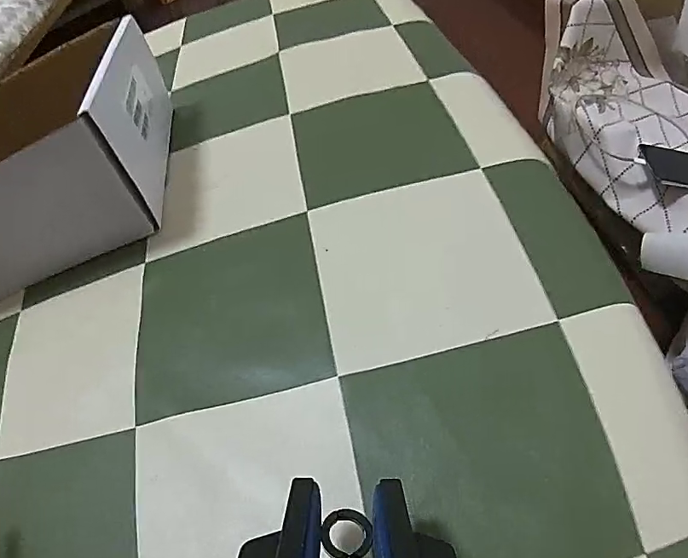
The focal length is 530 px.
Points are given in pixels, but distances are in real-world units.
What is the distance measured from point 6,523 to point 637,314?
0.803 ft

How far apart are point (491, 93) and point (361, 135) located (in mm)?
72

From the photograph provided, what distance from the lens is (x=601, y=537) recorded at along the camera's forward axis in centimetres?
11.8

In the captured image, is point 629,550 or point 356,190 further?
point 356,190

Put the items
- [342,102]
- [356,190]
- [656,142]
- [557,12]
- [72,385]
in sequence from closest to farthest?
[72,385] → [356,190] → [342,102] → [656,142] → [557,12]

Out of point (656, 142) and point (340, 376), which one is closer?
point (340, 376)

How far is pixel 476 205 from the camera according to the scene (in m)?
0.201

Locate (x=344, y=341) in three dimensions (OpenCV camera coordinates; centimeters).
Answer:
(0.0, 2.1, 17.4)

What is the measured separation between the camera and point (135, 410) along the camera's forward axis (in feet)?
0.573

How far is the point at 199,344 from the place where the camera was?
18.6 cm

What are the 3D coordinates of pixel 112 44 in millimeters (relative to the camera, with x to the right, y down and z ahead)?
(-111, -119, 222)

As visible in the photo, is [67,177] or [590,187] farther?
[590,187]

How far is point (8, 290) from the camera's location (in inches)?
9.07

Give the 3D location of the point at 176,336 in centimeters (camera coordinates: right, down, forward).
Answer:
(-6.3, 2.1, 19.1)

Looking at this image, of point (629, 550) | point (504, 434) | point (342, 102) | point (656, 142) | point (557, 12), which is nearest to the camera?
point (629, 550)

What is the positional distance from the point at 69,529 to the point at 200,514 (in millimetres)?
54

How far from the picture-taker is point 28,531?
15.2 centimetres

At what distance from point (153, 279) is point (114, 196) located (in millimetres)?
40

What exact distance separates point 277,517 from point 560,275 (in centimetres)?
12.3

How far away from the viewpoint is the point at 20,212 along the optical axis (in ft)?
0.658

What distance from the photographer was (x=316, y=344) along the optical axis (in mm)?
176

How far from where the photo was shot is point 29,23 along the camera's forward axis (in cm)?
89.8

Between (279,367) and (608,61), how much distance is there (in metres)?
0.679
